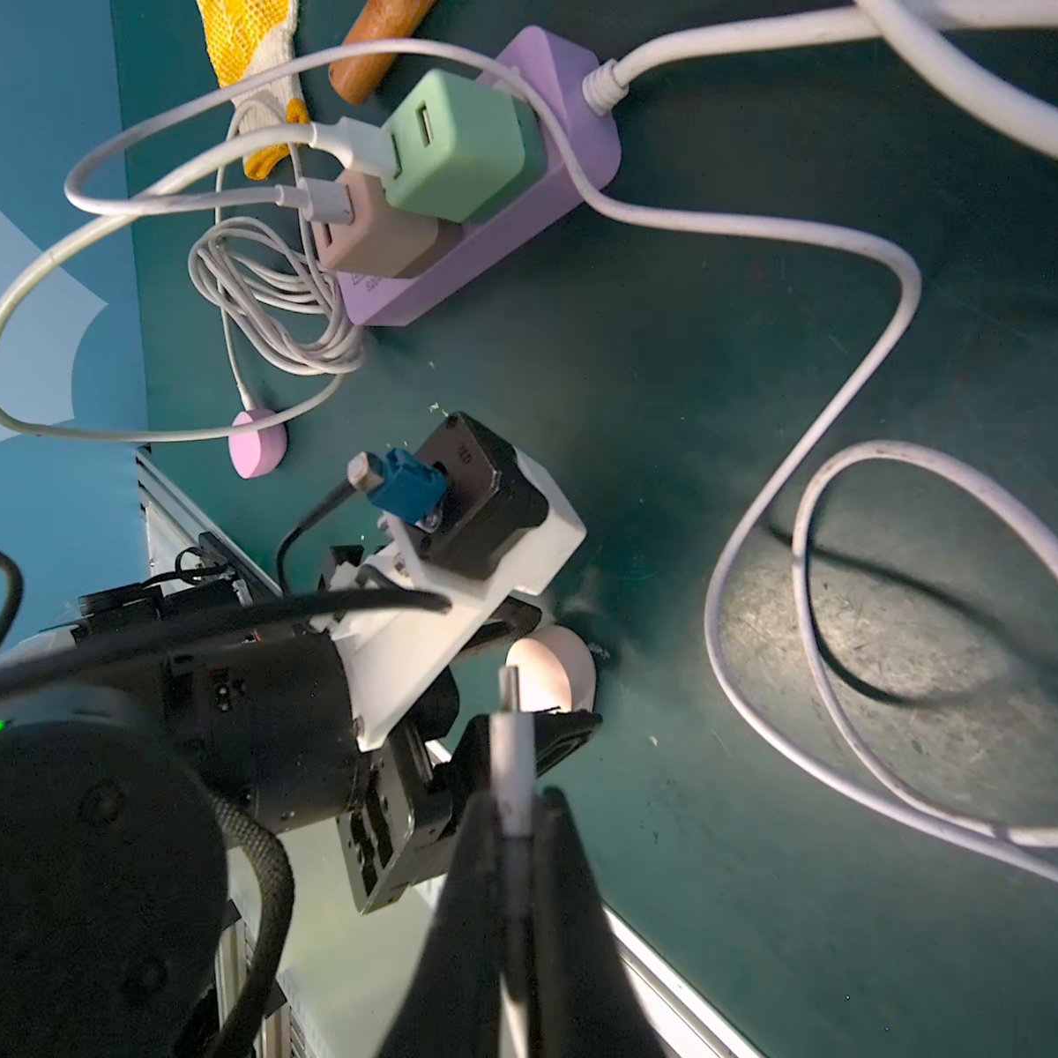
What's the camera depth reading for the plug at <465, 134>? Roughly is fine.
around 19 cm

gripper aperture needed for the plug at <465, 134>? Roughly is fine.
around 6 cm

